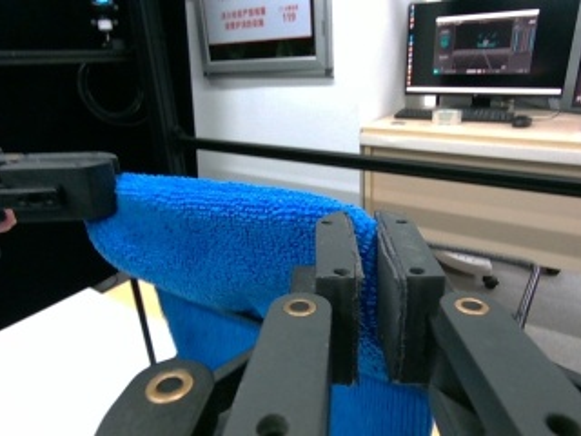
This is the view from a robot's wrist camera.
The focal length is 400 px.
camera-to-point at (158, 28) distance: 4.7 feet
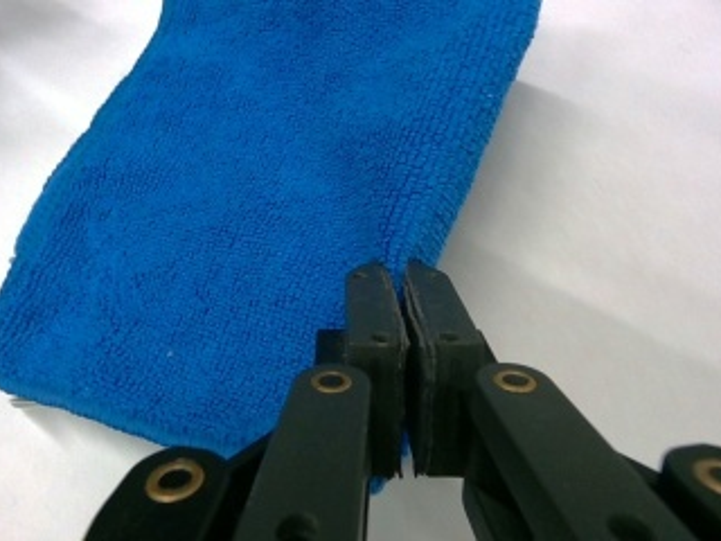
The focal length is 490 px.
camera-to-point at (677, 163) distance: 0.5 feet
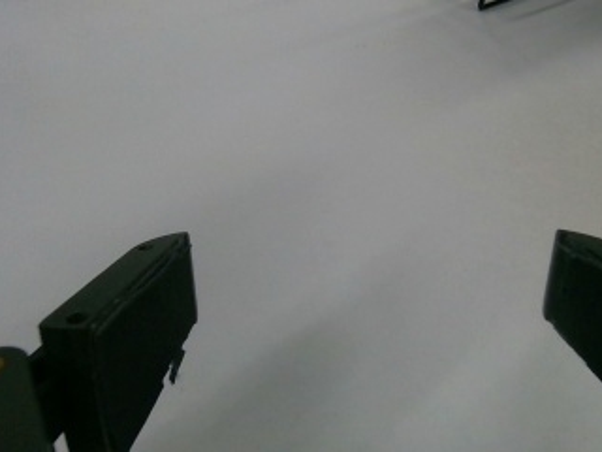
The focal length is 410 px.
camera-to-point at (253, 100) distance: 0.7 feet
